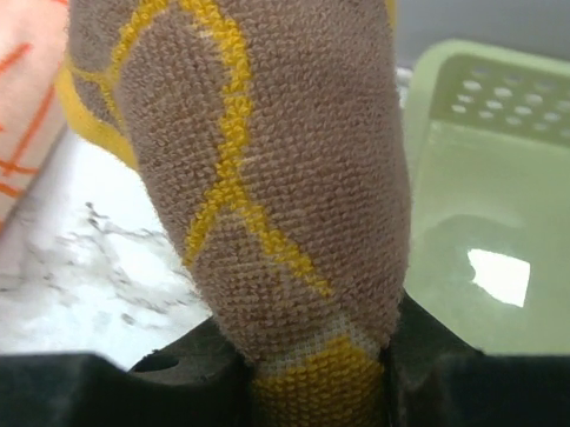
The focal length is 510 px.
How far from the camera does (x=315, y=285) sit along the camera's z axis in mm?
76

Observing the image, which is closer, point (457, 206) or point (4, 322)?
point (457, 206)

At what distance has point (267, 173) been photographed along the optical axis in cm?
7.4

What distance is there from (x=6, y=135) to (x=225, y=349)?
0.831 ft

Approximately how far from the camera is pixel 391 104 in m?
0.09

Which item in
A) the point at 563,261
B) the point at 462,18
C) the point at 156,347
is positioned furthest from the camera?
the point at 156,347

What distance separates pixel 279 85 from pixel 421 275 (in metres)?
0.22

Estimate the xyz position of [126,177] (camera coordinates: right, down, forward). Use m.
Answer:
(-0.091, -0.022, 0.311)

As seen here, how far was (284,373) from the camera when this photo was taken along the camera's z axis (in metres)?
0.07

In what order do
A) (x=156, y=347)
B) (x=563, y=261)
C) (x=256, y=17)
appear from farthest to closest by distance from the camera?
(x=156, y=347) → (x=563, y=261) → (x=256, y=17)

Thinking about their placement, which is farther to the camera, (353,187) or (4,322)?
(4,322)

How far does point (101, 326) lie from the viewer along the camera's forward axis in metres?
0.30

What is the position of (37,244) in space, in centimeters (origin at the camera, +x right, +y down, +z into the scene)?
(-14.1, 1.7, 31.5)

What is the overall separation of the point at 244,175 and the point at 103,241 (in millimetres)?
255

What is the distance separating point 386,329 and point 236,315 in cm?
2.5

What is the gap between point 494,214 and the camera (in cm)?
27.3

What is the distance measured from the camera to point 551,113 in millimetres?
234

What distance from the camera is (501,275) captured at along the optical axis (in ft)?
0.88

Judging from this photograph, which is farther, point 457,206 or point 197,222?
point 457,206

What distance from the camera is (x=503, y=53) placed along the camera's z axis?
0.676 feet

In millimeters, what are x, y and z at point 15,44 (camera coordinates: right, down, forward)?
(-147, -94, 298)

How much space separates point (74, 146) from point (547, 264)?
0.28 meters
